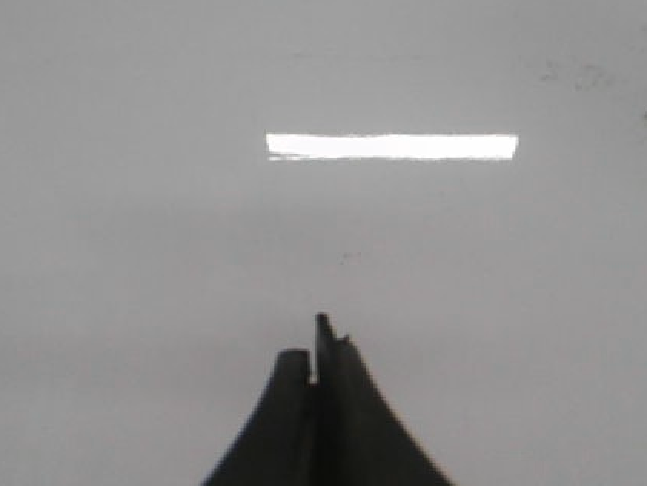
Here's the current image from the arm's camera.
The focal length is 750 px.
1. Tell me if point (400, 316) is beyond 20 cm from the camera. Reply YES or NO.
YES
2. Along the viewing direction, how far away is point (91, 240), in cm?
37.1 cm
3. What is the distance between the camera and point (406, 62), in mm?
361 mm
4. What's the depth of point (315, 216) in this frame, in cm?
36.8 cm
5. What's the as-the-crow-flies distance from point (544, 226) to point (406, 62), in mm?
104 mm
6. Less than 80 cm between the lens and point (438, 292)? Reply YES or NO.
YES
